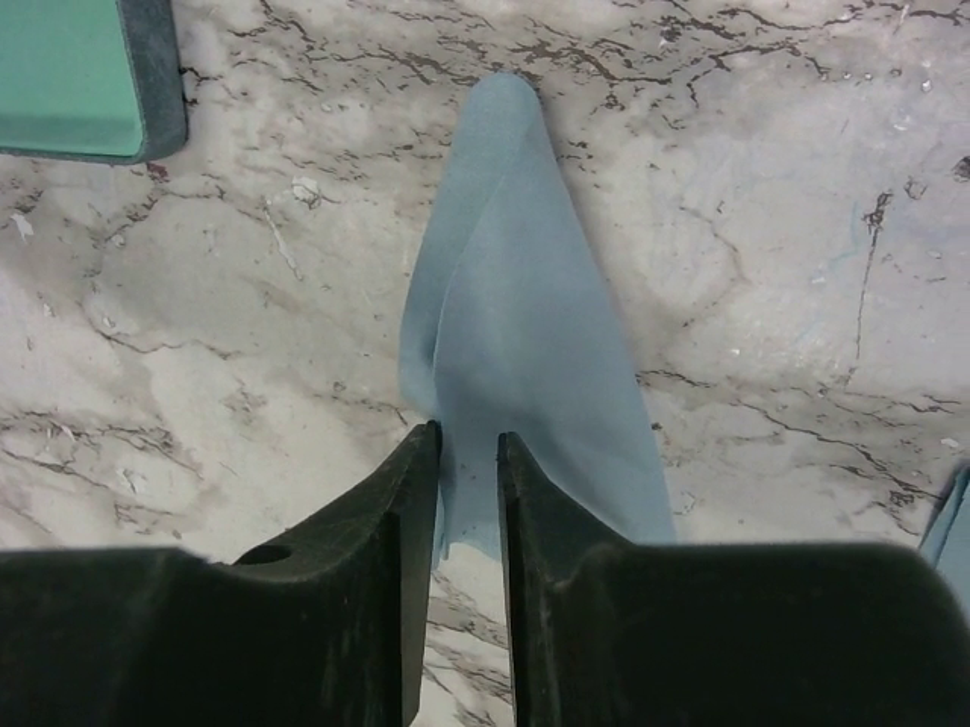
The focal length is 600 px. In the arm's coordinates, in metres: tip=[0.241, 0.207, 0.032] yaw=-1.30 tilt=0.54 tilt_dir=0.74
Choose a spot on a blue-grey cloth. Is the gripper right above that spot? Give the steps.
Blue-grey cloth: at (513, 347)
Spot straight below the gripper: (486, 412)
Gap right in the image ≈ 0.008 m
Gap up in the image ≈ 0.021 m
Image right, in the arm's axes = (cos(yaw), sin(yaw)) = (cos(-1.30), sin(-1.30)) = (0.267, -0.964)
Image up, in the arm's axes = (-sin(yaw), cos(yaw)) = (0.964, 0.267)
Move = gap right * image right + gap up * image up = 0.008 * (0.267, -0.964) + 0.021 * (0.964, 0.267) = (0.022, -0.002) m
Goal = tip + move = (0.241, 0.207) + (0.022, -0.002) = (0.263, 0.205) m
Length of the move = sqrt(0.022^2 + (-0.002)^2) = 0.022 m
Lined up (within 0.02 m)? 0.022 >= 0.02, so no
